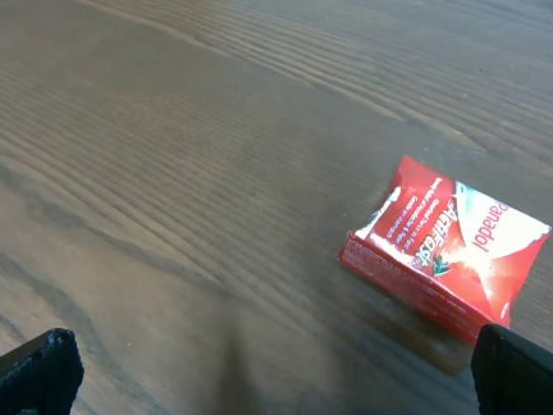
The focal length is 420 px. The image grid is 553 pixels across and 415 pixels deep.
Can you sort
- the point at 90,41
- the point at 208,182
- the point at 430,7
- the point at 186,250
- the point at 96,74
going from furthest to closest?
the point at 430,7
the point at 90,41
the point at 96,74
the point at 208,182
the point at 186,250

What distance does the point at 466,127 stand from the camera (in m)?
0.308

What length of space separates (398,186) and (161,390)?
0.157 meters

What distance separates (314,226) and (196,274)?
0.075 metres

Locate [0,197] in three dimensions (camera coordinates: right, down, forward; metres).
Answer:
(-0.177, -0.006, 0.259)

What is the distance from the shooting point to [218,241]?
0.802ft

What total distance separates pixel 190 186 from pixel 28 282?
0.107 m

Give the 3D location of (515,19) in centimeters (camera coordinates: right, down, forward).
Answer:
(23.0, -18.1, 40.1)

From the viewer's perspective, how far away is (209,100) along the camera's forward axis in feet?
1.047

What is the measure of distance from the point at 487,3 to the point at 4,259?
476mm

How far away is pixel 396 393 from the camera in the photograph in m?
0.197

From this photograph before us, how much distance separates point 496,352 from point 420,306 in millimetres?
132

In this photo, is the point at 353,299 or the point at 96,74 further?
the point at 96,74

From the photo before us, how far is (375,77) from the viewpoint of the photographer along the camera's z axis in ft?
1.118

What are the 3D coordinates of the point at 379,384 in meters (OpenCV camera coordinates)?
(0.049, 0.084, 0.199)

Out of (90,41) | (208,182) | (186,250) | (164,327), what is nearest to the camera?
(164,327)

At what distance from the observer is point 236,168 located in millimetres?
279

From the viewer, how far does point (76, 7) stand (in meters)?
0.401

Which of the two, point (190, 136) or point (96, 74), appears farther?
point (96, 74)

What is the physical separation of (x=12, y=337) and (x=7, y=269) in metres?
0.042

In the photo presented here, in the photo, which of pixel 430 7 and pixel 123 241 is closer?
pixel 123 241

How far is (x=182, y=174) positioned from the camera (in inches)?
10.78

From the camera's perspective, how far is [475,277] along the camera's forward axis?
7.80 inches
